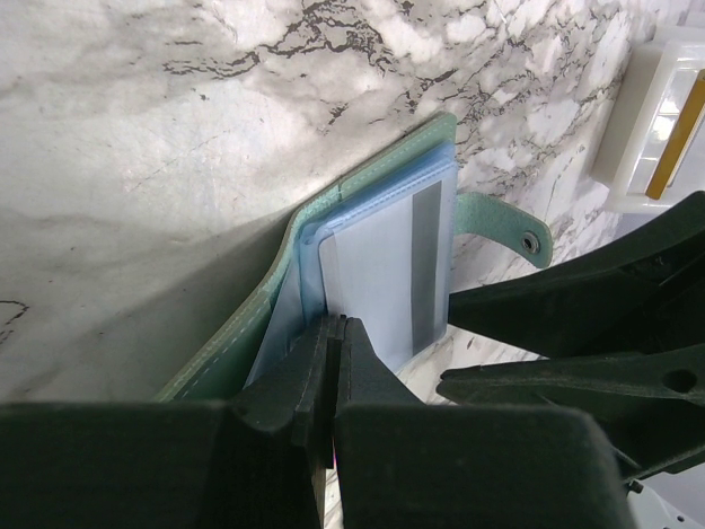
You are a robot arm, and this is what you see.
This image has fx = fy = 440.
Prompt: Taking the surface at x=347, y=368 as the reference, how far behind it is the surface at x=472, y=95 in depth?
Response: 0.071 m

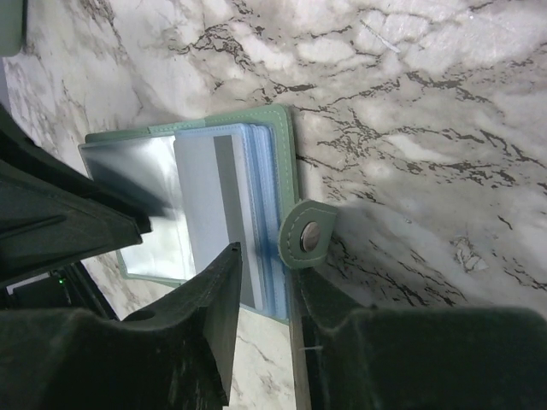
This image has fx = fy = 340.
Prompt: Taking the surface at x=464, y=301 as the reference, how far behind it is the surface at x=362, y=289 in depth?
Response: 0.027 m

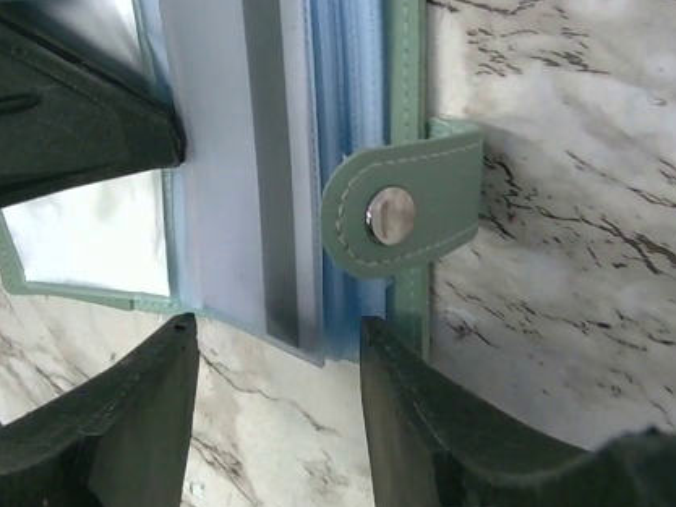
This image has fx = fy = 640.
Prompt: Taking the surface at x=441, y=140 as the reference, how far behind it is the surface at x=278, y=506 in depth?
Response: 0.093 m

